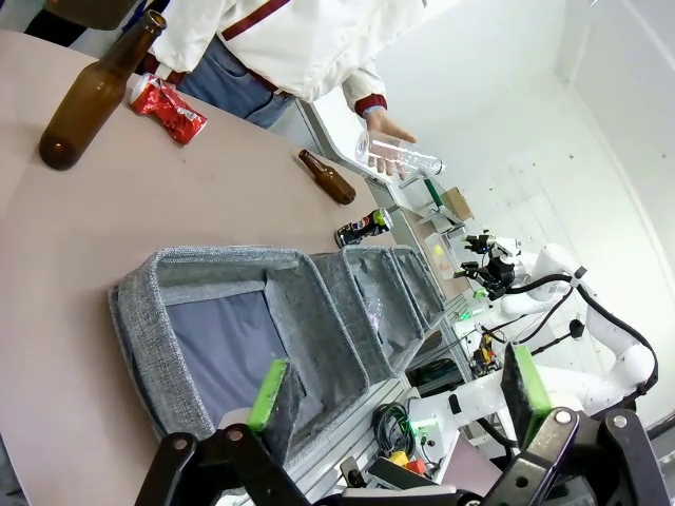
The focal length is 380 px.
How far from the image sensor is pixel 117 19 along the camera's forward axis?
0.750 m

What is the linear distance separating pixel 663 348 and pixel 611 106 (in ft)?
7.214

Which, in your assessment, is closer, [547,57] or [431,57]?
[431,57]

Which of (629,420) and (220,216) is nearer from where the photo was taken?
(629,420)

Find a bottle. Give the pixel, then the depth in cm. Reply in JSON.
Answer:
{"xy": [93, 97], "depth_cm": 27.7}

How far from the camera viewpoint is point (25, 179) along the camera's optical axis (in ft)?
0.933

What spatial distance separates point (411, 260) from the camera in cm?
111.5

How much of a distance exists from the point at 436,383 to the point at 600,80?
2826 mm

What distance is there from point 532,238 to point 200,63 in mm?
3338

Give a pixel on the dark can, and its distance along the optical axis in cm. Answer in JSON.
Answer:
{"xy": [364, 227], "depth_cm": 84.3}

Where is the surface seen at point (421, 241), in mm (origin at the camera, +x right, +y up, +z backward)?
(483, 97, -2169)

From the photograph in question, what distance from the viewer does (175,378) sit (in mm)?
269

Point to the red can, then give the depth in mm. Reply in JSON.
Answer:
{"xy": [167, 108], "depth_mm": 490}

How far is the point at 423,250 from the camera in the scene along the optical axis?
2.119m

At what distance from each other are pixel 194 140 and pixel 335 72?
399 mm

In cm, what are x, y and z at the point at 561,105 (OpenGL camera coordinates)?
(216.6, 147.8, -305.3)

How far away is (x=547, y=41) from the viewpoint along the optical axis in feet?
8.255

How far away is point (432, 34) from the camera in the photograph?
2.212m

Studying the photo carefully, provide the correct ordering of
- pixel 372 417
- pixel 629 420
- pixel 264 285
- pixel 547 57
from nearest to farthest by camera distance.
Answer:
pixel 629 420 < pixel 264 285 < pixel 372 417 < pixel 547 57

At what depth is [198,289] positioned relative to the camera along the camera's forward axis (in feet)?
1.395
